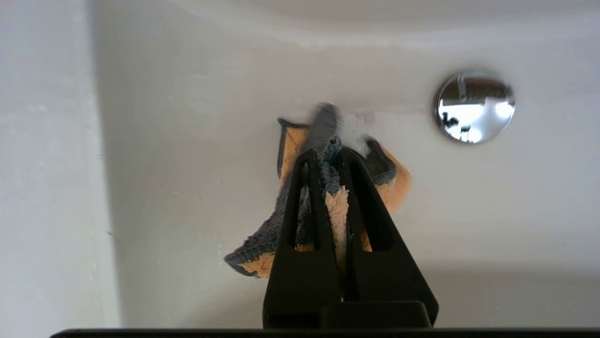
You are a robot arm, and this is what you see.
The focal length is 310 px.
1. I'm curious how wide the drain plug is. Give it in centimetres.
about 7.2 centimeters
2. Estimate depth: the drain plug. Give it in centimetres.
about 28.5 centimeters
